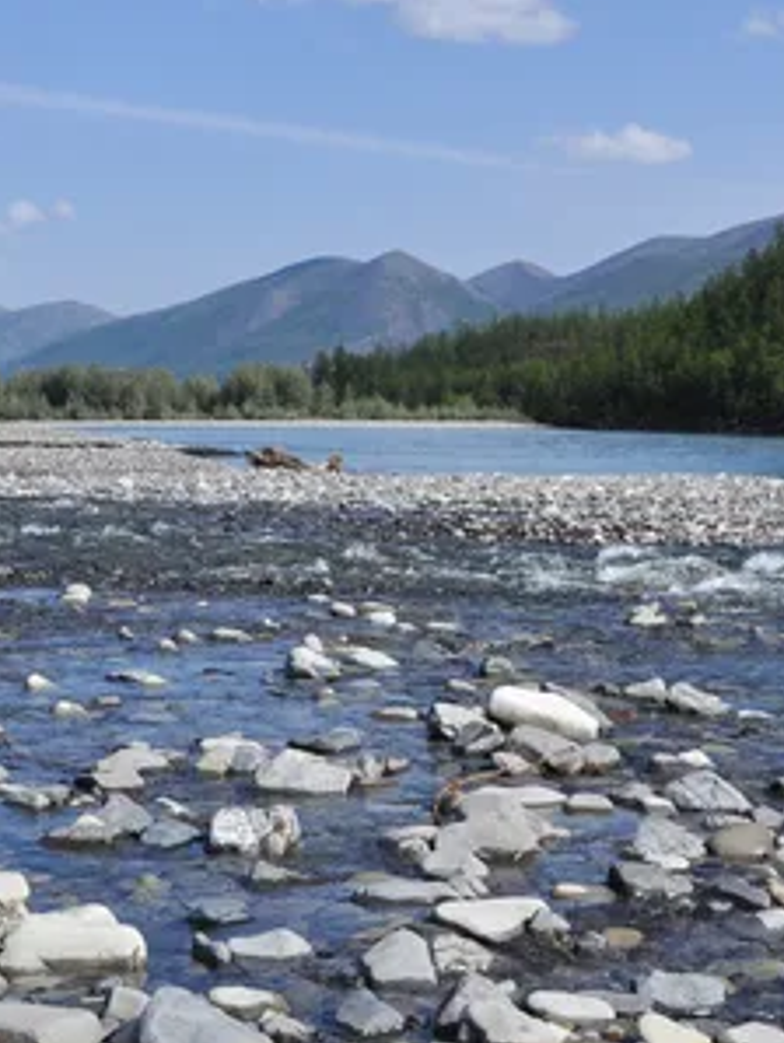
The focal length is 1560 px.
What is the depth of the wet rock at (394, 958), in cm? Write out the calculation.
Edge pixels: (359, 961), (436, 961)
True span ≈ 29.2 cm
Apparent span = 436 - 359 = 77 px
Depth = focal length * true span / apparent span = 1560 * 29.2 / 77 = 591.6 cm
